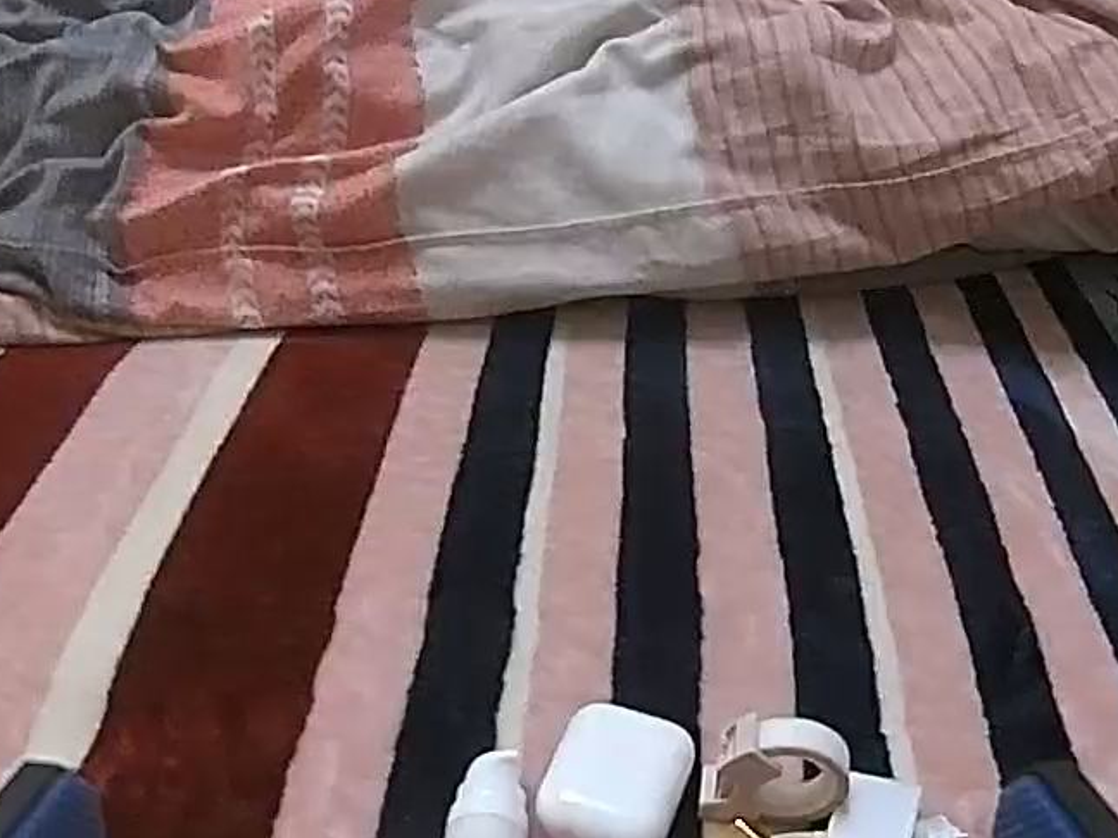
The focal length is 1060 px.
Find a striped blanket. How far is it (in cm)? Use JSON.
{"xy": [245, 676], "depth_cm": 35.8}
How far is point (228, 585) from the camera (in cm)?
39.2
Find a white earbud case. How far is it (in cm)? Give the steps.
Location: (613, 780)
Endpoints: (550, 759), (681, 809)
Size in pixels = √((681 - 550)² + (809 - 759)²) = 140 px
Actual size ≈ 4.5 cm
Distance from the camera = focal length × actual size / size in pixels = 1060 × 4.5 / 140 = 34.1 cm
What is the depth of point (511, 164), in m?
0.529
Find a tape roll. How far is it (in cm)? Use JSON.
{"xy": [780, 762], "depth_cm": 31.6}
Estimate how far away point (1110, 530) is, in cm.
44.7
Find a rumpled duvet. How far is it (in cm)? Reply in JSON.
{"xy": [556, 107], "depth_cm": 53.3}
